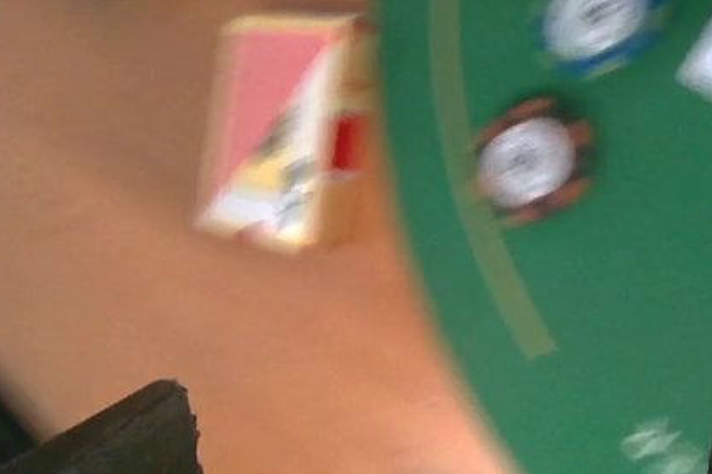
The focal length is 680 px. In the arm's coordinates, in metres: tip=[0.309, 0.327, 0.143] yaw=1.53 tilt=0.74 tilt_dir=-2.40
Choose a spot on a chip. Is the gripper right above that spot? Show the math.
Chip: pixel (533, 155)
Where the gripper would land: (696, 323)
Offset right in the picture ≈ -0.049 m
Offset up in the picture ≈ 0.052 m
Picture right, in the arm's axes = (cos(yaw), sin(yaw)) = (cos(1.53), sin(1.53)) = (0.041, 0.999)
Picture up, in the arm's axes = (-sin(yaw), cos(yaw)) = (-0.999, 0.041)
Move = offset right × picture right + offset up × picture up = -0.049 × (0.041, 0.999) + 0.052 × (-0.999, 0.041) = (-0.054, -0.047) m
New position = tip + move = (0.309, 0.327) + (-0.054, -0.047) = (0.255, 0.280) m
Distance to move = √((-0.054)² + (-0.047)²) = 0.072 m
Lined up (within 0.02 m)? 0.072 ≥ 0.02, so no
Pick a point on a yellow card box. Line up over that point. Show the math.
Yellow card box: pixel (292, 83)
Where the gripper would land: (696, 323)
Offset right in the picture ≈ -0.154 m
Offset up in the picture ≈ 0.086 m
Picture right, in the arm's axes = (cos(yaw), sin(yaw)) = (cos(1.53), sin(1.53)) = (0.041, 0.999)
Picture up, in the arm's axes = (-sin(yaw), cos(yaw)) = (-0.999, 0.041)
Move = offset right × picture right + offset up × picture up = -0.154 × (0.041, 0.999) + 0.086 × (-0.999, 0.041) = (-0.092, -0.150) m
New position = tip + move = (0.309, 0.327) + (-0.092, -0.150) = (0.217, 0.177) m
Distance to move = √((-0.092)² + (-0.150)²) = 0.176 m
Lined up before the move (within 0.02 m)? 0.176 ≥ 0.02, so no
